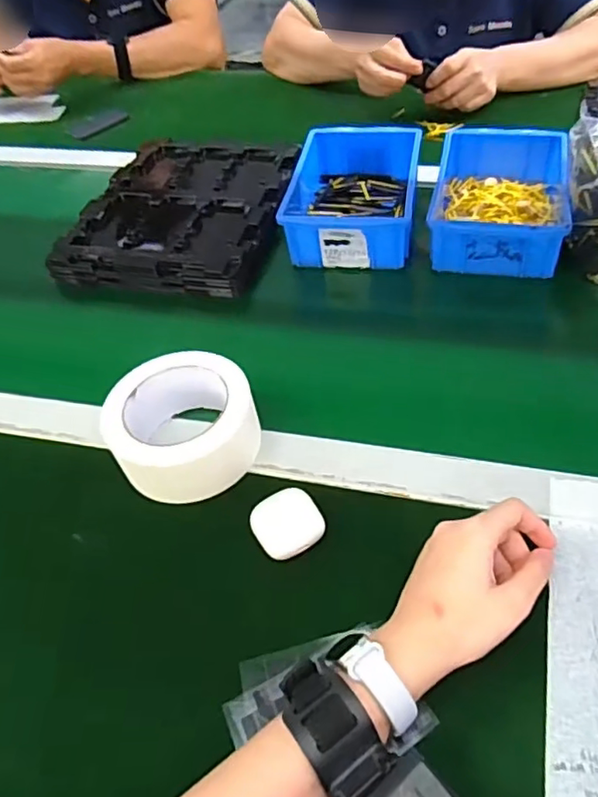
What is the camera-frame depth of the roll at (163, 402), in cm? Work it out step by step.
Edges: (99, 427), (261, 428)
Actual size parallel to the image plane: about 12.6 cm
Size in pixels = sqrt((261 - 99)^2 + (428 - 427)^2) = 162 px
Focal length: about 590 px
Distance from the camera = focal length * actual size / size in pixels = 590 * 12.6 / 162 = 45.9 cm
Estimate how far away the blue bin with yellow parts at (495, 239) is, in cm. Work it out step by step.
Edges: (500, 129), (500, 276)
Actual size parallel to the image plane: about 16.3 cm
Size in pixels = 276 - 129 = 147 px
Distance from the camera = focal length * actual size / size in pixels = 590 * 16.3 / 147 = 65.4 cm
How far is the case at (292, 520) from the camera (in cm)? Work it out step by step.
Edges: (257, 542), (316, 505)
Actual size parallel to the image plane: about 4.9 cm
Size in pixels = sqrt((316 - 257)^2 + (542 - 505)^2) = 70 px
Distance from the camera = focal length * actual size / size in pixels = 590 * 4.9 / 70 = 41.3 cm
